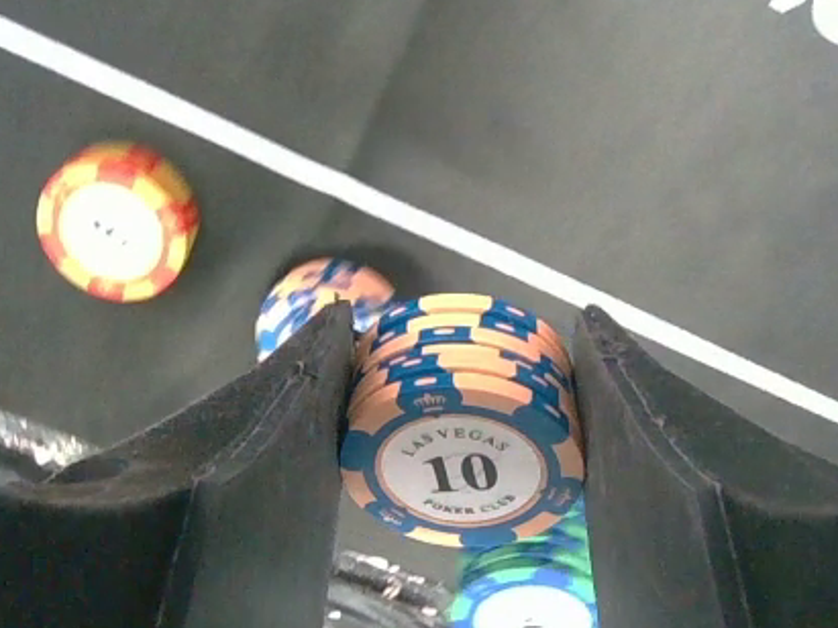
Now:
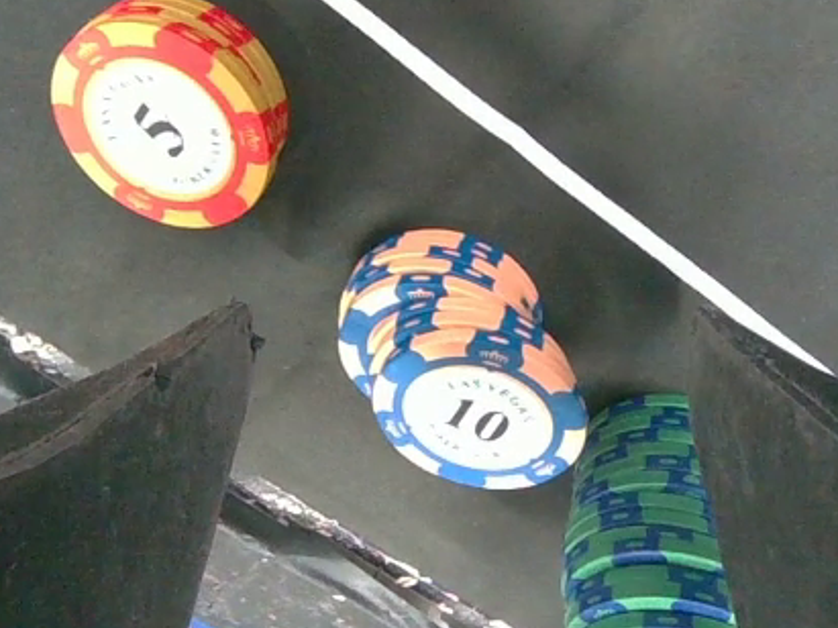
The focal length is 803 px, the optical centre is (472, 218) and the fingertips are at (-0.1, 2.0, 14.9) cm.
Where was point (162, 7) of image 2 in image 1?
[99, 150]
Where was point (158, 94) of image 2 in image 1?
[105, 209]
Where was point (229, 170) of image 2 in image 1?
[160, 249]
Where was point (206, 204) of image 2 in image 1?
[150, 278]
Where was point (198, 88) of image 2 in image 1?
[132, 196]
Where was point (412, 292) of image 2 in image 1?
[295, 305]
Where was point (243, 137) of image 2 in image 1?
[168, 225]
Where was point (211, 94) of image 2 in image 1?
[141, 199]
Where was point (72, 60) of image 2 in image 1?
[47, 200]
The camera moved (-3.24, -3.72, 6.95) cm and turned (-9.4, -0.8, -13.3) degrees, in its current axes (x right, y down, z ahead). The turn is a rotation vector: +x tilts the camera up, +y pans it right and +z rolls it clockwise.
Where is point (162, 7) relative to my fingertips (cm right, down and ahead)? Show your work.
Match in image 1: (99, 150)
Lens distortion: small
Without the rotation = (99, 150) rotated by (9.4, 0.8, 13.3) degrees = (141, -70)
Disparity in y = -70 - 7 = -77 px
Pixels from centre = -70 - 218 = -288 px
Depth = (focal length · move down - pixels from centre · move ahead) / disparity = (803 · (-3.72) - (-288) · 6.95) / (-77) = (-2987.16 - (-2001.6)) / (-77) = -985.56 / (-77) = 12.8 cm
Right of the camera = (x - centre x) · depth / focal length = (162 - 472) · 12.8 / 803 = -4.9 cm
Down from the camera = (y - centre y) · depth / focal length = (7 - 218) · 12.8 / 803 = -3.4 cm
From the fingertips = (right, down, depth) - fingertips = (-4.9, -3.4, 12.8) - (-0.1, 2.0, 14.9) = (-4.8, -5.4, -2.1) cm
Between the fingers? no
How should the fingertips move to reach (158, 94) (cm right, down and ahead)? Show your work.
Match in image 1: (105, 209)
Lens distortion: small
Without the rotation = (105, 209) rotated by (9.4, 0.8, 13.3) degrees = (137, -8)
Disparity in y = -8 - 94 = -102 px
Pixels from centre = -8 - 218 = -226 px
Depth = (focal length · move down - pixels from centre · move ahead) / disparity = (803 · (-3.72) - (-226) · 6.95) / (-102) = (-2987.16 - (-1570.7)) / (-102) = -1416.46 / (-102) = 13.9 cm
Right of the camera = (x - centre x) · depth / focal length = (158 - 472) · 13.9 / 803 = -5.4 cm
Down from the camera = (y - centre y) · depth / focal length = (94 - 218) · 13.9 / 803 = -2.1 cm
From the fingertips = (right, down, depth) - fingertips = (-5.4, -2.1, 13.9) - (-0.1, 2.0, 14.9) = (-5.3, -4.1, -1.0) cm
Between the fingers? no
